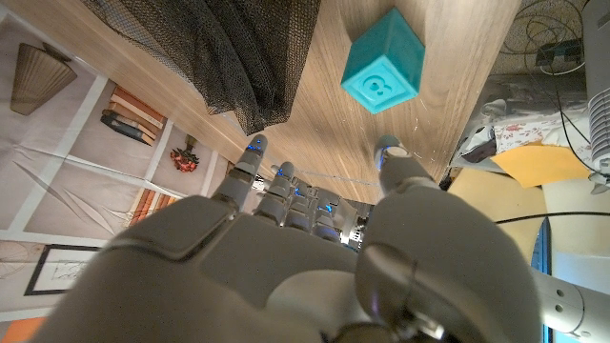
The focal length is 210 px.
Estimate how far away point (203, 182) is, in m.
0.754
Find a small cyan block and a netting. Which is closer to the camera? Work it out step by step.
Small cyan block: pixel (382, 74), depth ≈ 18.9 cm
Netting: pixel (232, 43), depth ≈ 25.7 cm
Depths: 18.9 < 25.7
Answer: small cyan block
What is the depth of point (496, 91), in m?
1.102
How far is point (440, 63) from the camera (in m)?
0.222
